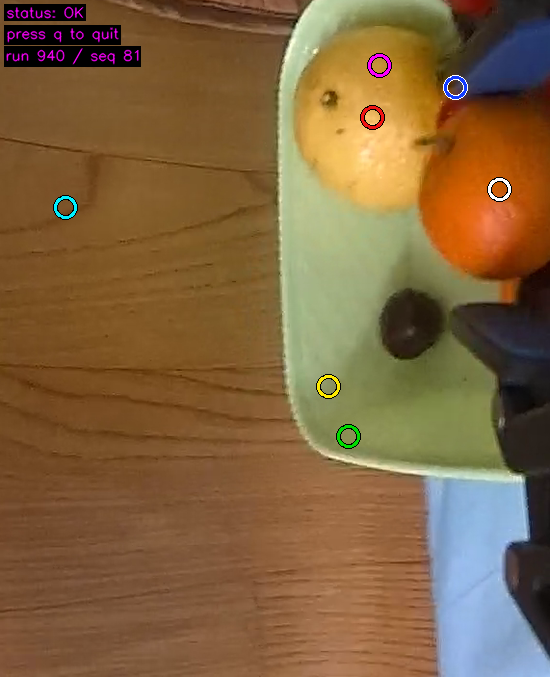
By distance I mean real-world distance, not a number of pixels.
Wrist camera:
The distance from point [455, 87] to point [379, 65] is 0.092 m.
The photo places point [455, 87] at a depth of 0.134 m.
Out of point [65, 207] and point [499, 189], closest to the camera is point [499, 189].
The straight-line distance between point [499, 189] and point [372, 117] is 0.100 m.
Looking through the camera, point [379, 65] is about 0.218 m away.
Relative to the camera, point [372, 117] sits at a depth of 0.221 m.
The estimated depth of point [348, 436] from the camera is 0.244 m.
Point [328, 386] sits 0.267 m from the camera.
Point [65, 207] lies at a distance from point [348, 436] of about 0.138 m.
